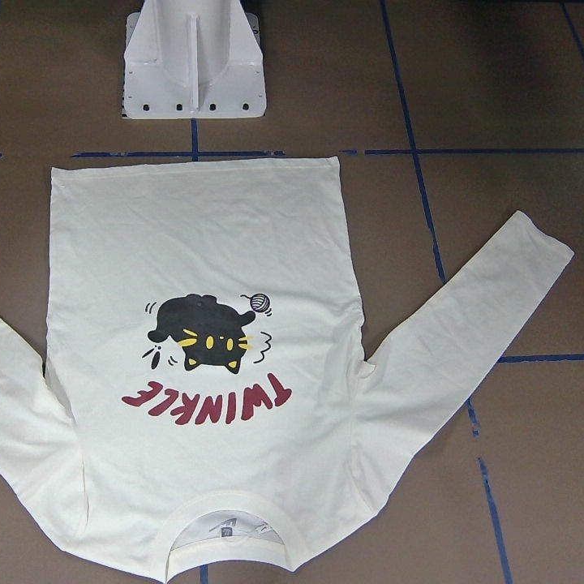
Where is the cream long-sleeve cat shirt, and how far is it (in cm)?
(212, 403), 81.1 cm
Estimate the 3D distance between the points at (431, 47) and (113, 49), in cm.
63.8
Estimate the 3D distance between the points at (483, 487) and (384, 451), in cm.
14.4
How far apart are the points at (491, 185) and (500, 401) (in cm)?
39.9
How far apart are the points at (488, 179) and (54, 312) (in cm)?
78.2
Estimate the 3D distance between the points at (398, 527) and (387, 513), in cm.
2.3
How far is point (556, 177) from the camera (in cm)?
101.5
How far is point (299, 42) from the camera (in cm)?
112.6
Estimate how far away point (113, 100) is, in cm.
103.7
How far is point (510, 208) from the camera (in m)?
0.979
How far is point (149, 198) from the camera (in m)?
0.955
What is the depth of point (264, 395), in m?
0.819
